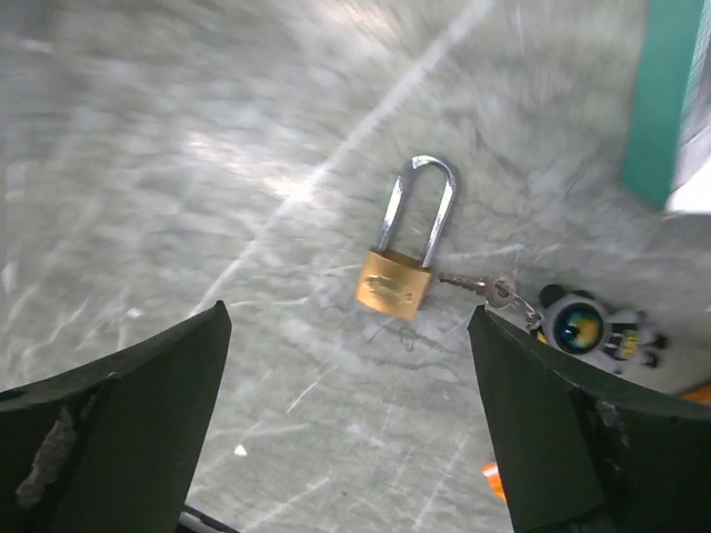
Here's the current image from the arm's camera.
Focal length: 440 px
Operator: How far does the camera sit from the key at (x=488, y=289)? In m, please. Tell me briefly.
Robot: The range from the camera to the key at (x=488, y=289) is 0.200 m.
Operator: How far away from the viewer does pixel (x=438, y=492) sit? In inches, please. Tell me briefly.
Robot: Seen from the camera, pixel (x=438, y=492) lies at a depth of 9.8 in.
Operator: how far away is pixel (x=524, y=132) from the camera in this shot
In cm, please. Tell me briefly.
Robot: The z-distance from the camera to pixel (x=524, y=132) is 17.4 cm.
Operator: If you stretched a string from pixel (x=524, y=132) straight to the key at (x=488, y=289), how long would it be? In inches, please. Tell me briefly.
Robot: Between pixel (x=524, y=132) and the key at (x=488, y=289), the distance is 2.7 in.
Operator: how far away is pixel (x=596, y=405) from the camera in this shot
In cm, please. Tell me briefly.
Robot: From where the picture was taken, pixel (x=596, y=405) is about 6.9 cm away.
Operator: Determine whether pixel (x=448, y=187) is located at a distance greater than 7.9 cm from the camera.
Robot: yep
